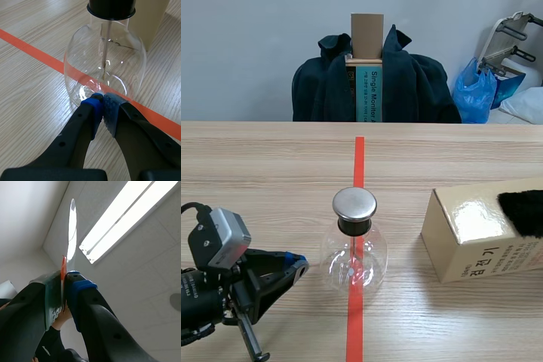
Query: Which one is closer up, the surface at (161, 187) or the surface at (5, 283)?
Result: surface at (161, 187)
Query: which one is more distant the surface at (36, 242) or the surface at (32, 182)
Result: surface at (36, 242)
Query: depth of the long strip light at pixel (131, 208)
(in cm)
Result: 126
Query: Of the two, the surface at (143, 205) and the surface at (22, 209), which one is farther back?
Result: surface at (22, 209)
Query: Depth reading at the surface at (169, 185)? (in cm)
Result: 103
